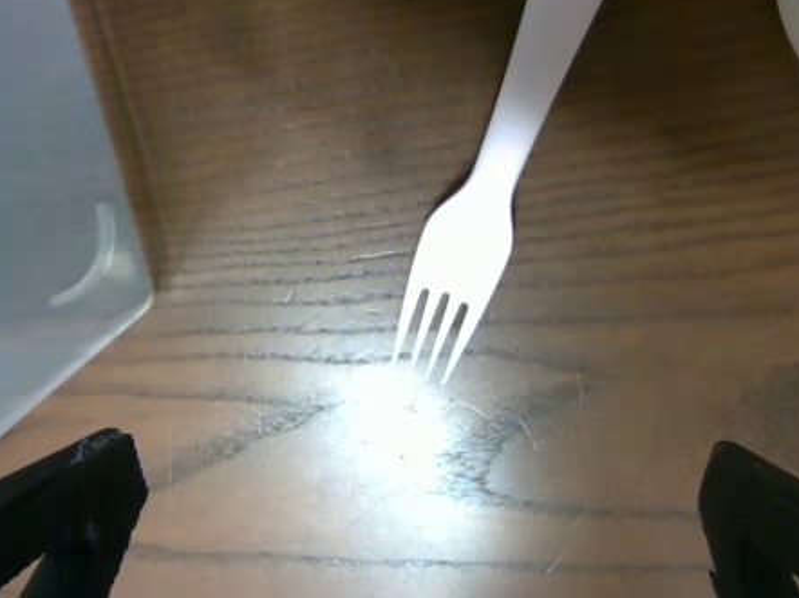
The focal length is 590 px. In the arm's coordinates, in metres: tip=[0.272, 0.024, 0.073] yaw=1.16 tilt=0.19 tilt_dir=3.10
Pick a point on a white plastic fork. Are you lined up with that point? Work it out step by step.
White plastic fork: at (467, 235)
Going straight down, the gripper lands at: (433, 316)
Error right in the picture ≈ 0.009 m
Error up in the picture ≈ 0.026 m
Picture right, in the arm's axes = (cos(yaw), sin(yaw)) = (cos(1.16), sin(1.16)) = (0.399, 0.917)
Picture up, in the arm's axes = (-sin(yaw), cos(yaw)) = (-0.917, 0.399)
Move = error right × picture right + error up × picture up = 0.009 × (0.399, 0.917) + 0.026 × (-0.917, 0.399) = (-0.020, 0.019) m
Target = tip + move = (0.272, 0.024) + (-0.020, 0.019) = (0.252, 0.043) m
Distance to move = √((-0.020)² + 0.019²) = 0.028 m
Lined up (within 0.02 m)? 0.028 ≥ 0.02, so no
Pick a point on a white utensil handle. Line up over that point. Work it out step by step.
White utensil handle: at (555, 26)
Going straight down, the gripper lands at: (433, 316)
Error right in the picture ≈ 0.030 m
Error up in the picture ≈ 0.081 m
Picture right, in the arm's axes = (cos(yaw), sin(yaw)) = (cos(1.16), sin(1.16)) = (0.399, 0.917)
Picture up, in the arm's axes = (-sin(yaw), cos(yaw)) = (-0.917, 0.399)
Move = error right × picture right + error up × picture up = 0.030 × (0.399, 0.917) + 0.081 × (-0.917, 0.399) = (-0.062, 0.060) m
Target = tip + move = (0.272, 0.024) + (-0.062, 0.060) = (0.210, 0.084) m
Distance to move = √((-0.062)² + 0.060²) = 0.086 m
Lined up before the move (within 0.02 m)? 0.086 ≥ 0.02, so no
